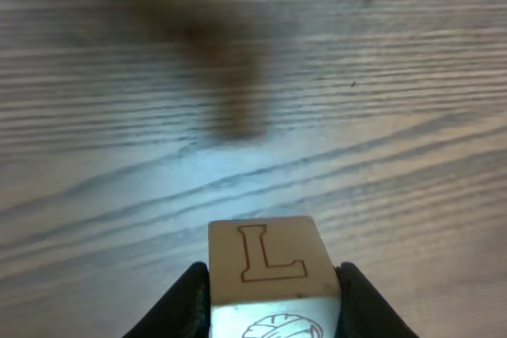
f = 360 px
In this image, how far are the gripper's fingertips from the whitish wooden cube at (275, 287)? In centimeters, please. 1.4 cm
